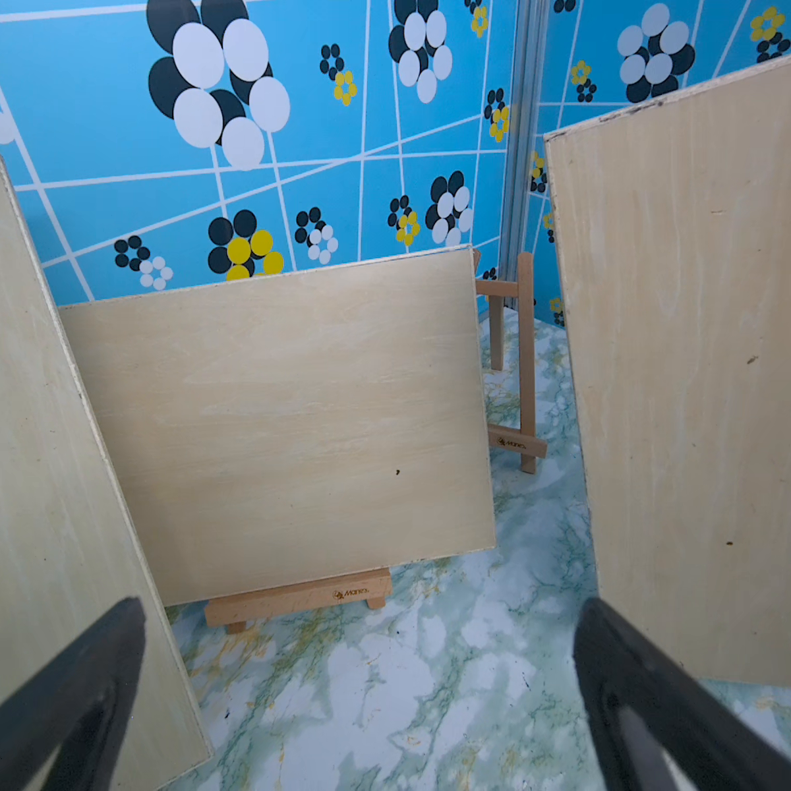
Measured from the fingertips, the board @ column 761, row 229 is 10.5 in away.
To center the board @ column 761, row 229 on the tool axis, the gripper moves 8.1 in to the right and 1.9 in up.
